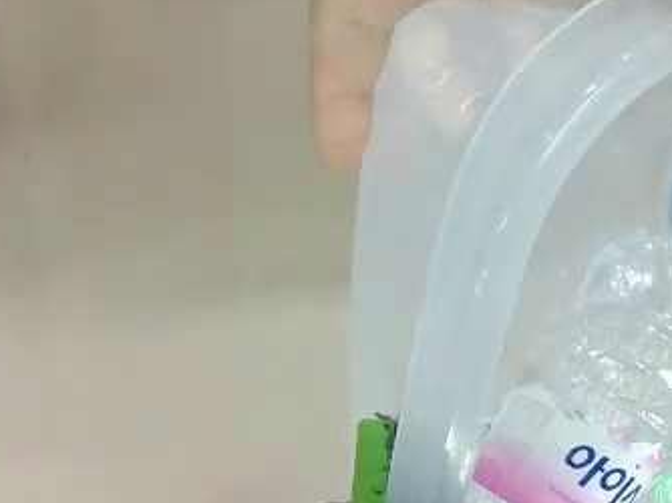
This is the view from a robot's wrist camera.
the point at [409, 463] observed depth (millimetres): 109
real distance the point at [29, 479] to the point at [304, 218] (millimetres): 237
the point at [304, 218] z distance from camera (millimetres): 382
